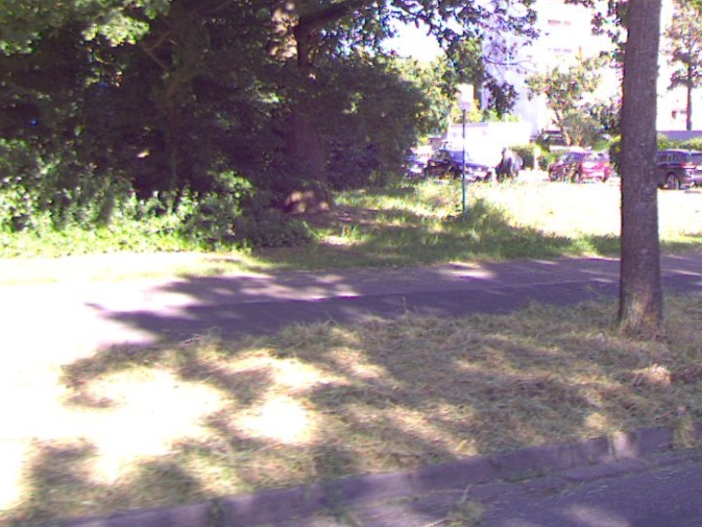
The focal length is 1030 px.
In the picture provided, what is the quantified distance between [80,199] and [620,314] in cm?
795

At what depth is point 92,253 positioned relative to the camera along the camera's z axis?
11.9 meters

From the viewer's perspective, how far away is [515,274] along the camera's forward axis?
436 inches

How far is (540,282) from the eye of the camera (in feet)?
35.0

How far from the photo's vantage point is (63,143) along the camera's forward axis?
1571 centimetres

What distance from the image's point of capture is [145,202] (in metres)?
14.9

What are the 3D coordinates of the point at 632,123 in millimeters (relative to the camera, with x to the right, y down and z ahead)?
(2106, -994, 7496)

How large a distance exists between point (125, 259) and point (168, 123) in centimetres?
475

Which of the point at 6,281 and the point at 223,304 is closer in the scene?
the point at 223,304

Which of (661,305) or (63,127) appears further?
(63,127)

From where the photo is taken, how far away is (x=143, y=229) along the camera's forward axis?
44.5 ft

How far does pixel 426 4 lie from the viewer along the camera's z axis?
1620 centimetres

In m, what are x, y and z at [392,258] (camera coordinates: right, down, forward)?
(0.50, -0.07, 12.11)

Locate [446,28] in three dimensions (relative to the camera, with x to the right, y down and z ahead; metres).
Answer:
(1.56, -3.67, 16.36)

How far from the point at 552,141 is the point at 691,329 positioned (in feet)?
212

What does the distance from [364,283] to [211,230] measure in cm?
434

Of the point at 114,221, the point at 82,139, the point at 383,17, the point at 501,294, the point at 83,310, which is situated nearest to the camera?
the point at 83,310

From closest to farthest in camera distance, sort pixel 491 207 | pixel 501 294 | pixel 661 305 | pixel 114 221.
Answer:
pixel 661 305, pixel 501 294, pixel 114 221, pixel 491 207

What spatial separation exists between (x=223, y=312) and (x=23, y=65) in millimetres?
11367

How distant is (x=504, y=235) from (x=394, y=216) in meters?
4.37

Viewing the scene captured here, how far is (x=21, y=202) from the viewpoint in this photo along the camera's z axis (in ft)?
43.8

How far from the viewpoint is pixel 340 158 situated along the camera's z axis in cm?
3061
